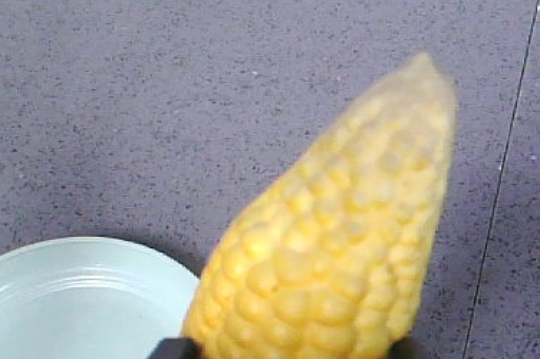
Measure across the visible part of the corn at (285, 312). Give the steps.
Real size ≈ 3.3 cm
Edge pixels: (198, 289), (392, 342)
Apparent size = √((392 - 198)² + (342 - 289)²) = 201 px
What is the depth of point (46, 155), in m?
0.482
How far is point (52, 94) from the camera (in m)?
0.509
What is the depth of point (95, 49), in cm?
52.8
